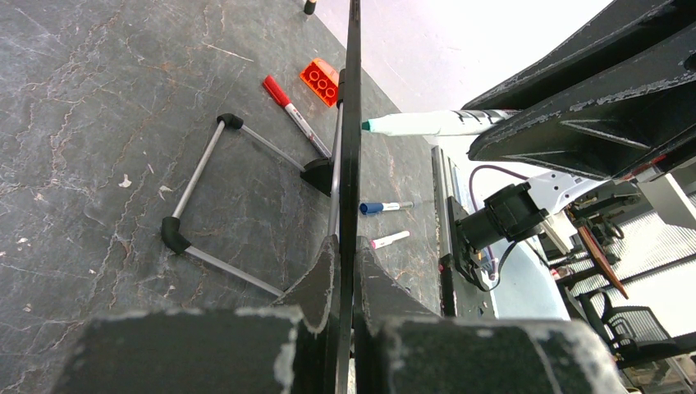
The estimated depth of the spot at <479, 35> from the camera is 72 centimetres.
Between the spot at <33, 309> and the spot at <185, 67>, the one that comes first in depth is the spot at <33, 309>.
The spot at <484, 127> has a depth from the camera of 15 centimetres.
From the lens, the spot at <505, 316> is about 59 centimetres away.
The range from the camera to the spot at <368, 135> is 58 centimetres.
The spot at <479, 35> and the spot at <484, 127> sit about 67 centimetres from each other.
